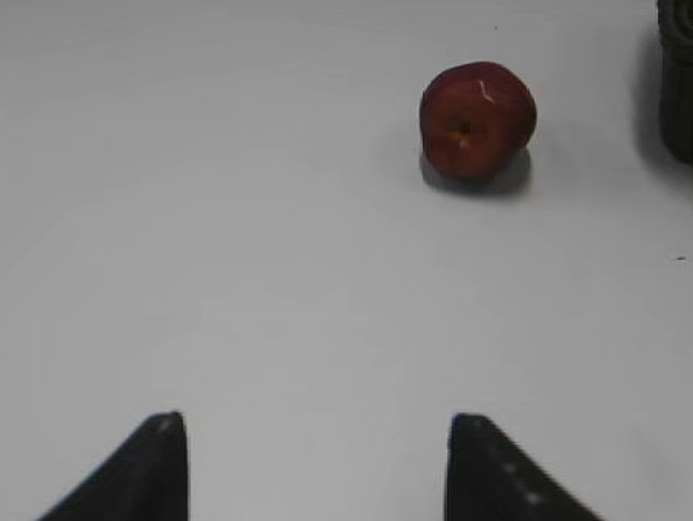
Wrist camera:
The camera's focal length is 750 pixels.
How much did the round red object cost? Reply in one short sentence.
I can't tell its price from the photo.
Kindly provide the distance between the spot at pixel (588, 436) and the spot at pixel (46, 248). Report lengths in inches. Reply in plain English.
The Euclidean distance from the spot at pixel (588, 436) to the spot at pixel (46, 248) measures 13.0 in.
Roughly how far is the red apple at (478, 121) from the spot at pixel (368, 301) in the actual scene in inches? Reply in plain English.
As the crow flies, the red apple at (478, 121) to the spot at pixel (368, 301) is 5.2 in.
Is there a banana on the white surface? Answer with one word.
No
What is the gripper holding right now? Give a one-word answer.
Nothing
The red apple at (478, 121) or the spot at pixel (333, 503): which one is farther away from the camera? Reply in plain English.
Of the red apple at (478, 121) and the spot at pixel (333, 503), the one sitting further away is the red apple at (478, 121).
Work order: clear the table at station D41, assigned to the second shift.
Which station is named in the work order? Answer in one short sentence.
The work order names station D41.
